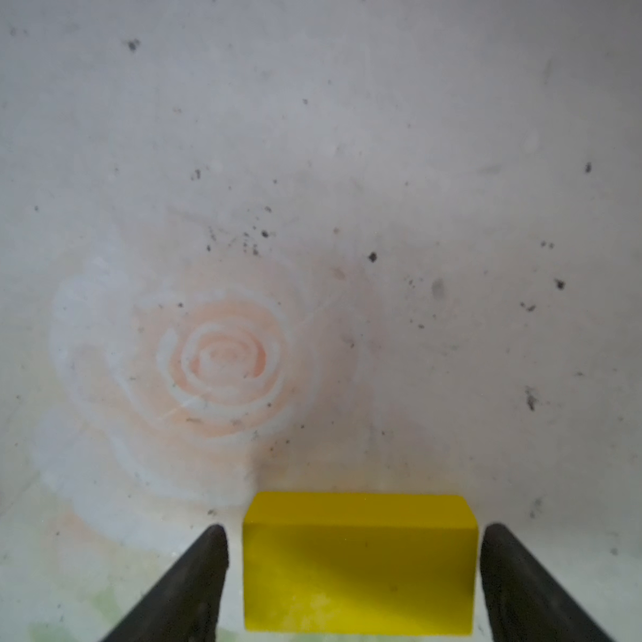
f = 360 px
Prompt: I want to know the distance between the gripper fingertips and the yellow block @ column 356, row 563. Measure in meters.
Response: 0.004 m

